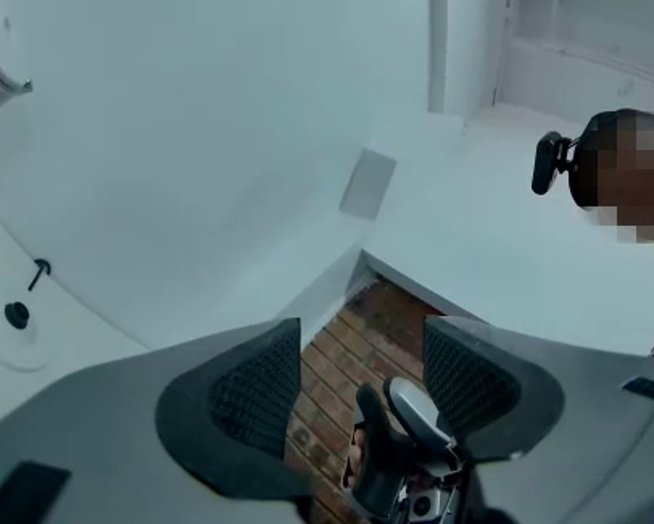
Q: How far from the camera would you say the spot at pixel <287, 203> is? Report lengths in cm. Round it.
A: Approx. 65cm.
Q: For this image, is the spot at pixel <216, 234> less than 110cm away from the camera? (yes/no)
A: Yes.
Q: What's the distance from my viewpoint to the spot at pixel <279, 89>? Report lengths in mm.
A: Approx. 449mm.
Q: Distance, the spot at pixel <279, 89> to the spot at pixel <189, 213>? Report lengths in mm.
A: Approx. 333mm.
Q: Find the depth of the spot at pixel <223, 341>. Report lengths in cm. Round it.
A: Approx. 8cm.
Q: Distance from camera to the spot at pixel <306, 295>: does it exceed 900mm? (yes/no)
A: No.
